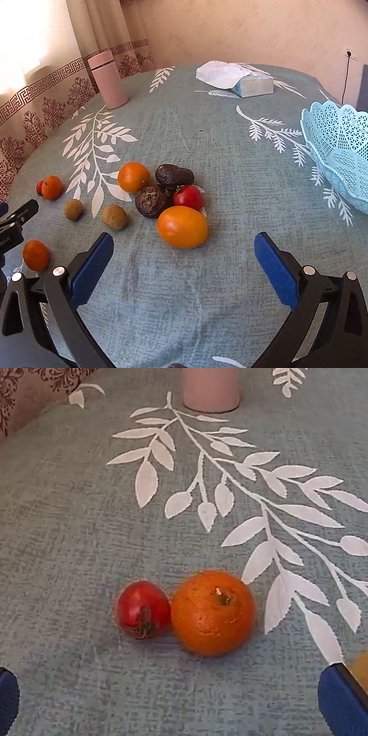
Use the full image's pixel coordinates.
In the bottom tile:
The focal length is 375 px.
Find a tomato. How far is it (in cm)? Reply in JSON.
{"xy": [143, 609], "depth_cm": 16.5}
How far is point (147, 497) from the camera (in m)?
0.26
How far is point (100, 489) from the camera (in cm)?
25.7
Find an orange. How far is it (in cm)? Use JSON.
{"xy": [213, 611], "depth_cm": 15.6}
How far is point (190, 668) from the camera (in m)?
0.17
